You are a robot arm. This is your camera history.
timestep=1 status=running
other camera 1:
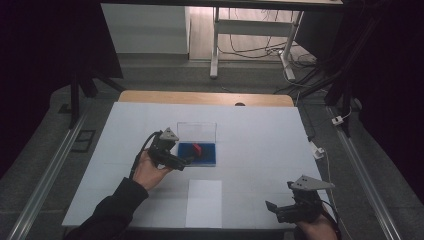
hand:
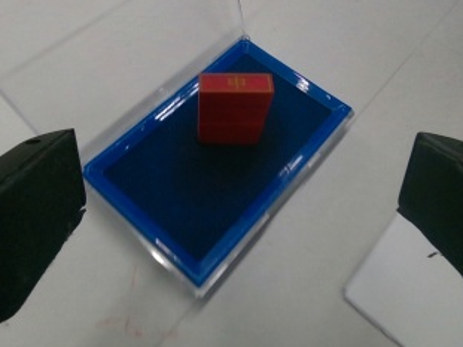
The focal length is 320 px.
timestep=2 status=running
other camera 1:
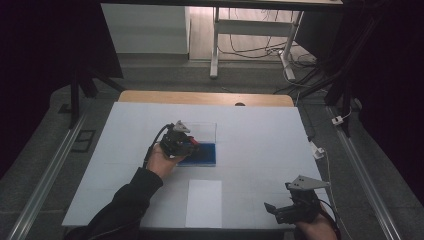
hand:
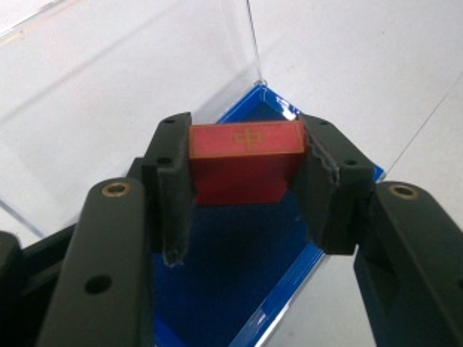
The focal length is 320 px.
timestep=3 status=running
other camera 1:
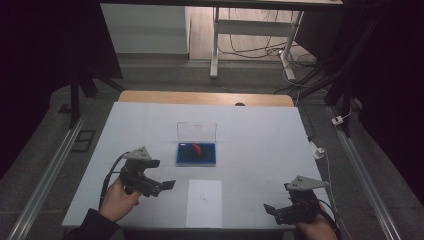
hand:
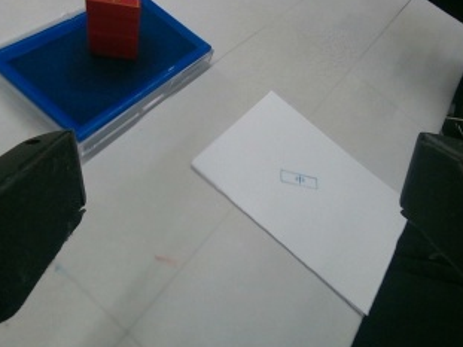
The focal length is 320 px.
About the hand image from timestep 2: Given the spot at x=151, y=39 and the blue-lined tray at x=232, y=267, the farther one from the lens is the spot at x=151, y=39.
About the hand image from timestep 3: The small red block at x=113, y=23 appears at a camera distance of twenty centimetres.
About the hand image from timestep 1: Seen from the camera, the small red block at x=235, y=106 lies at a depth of fourteen centimetres.
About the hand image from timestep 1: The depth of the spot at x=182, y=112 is eighteen centimetres.
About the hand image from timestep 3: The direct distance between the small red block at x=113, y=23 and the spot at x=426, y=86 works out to thirty-three centimetres.
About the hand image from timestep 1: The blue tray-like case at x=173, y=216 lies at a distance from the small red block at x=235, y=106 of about six centimetres.
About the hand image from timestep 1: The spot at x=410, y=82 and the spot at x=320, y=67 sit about six centimetres from each other.
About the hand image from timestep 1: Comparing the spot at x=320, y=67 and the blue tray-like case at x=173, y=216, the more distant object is the spot at x=320, y=67.
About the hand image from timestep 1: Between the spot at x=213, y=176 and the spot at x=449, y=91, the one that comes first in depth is the spot at x=213, y=176.
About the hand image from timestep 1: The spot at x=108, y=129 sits nineteen centimetres from the camera.
